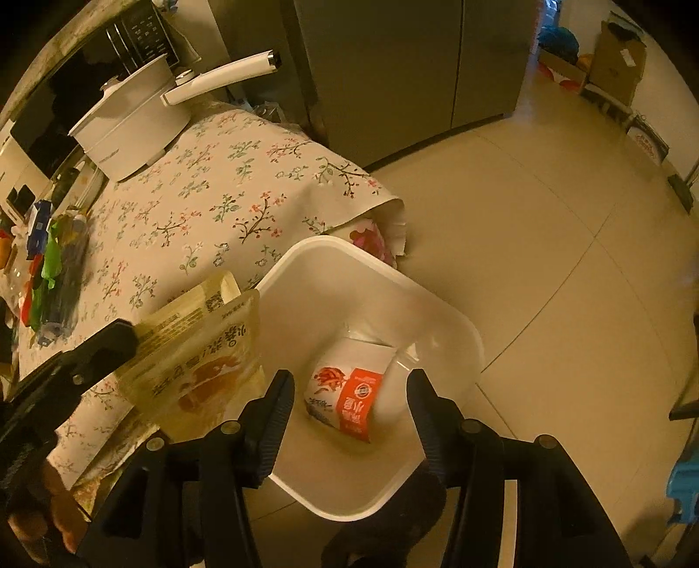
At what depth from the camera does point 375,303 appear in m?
0.315

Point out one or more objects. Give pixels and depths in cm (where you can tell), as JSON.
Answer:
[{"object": "table", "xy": [210, 196], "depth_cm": 25.8}, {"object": "red-and-white packet", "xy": [350, 393]}, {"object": "white bin", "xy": [458, 331], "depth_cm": 23.5}, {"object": "yellowish snack bag", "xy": [197, 353]}]

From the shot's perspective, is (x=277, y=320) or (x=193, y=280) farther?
(x=277, y=320)

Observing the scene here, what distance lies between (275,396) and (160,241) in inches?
10.43

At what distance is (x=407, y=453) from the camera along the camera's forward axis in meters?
0.215

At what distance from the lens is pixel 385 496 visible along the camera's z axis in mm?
183

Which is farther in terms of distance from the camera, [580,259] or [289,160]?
[580,259]

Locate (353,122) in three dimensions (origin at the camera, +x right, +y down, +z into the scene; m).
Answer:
(0.004, -0.385, 0.466)

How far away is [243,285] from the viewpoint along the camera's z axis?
0.262m

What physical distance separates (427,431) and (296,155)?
0.292 m

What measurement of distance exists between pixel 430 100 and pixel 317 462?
768mm

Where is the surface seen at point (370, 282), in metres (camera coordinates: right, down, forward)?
(0.020, -0.026, 0.284)

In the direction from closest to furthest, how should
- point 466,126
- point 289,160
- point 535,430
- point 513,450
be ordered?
point 513,450 → point 289,160 → point 535,430 → point 466,126

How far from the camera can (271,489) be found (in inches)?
16.50

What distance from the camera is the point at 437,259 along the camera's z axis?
547 mm

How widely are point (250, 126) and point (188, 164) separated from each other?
0.350 ft

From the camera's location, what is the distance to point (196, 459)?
6.4 centimetres

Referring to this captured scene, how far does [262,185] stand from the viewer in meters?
0.250
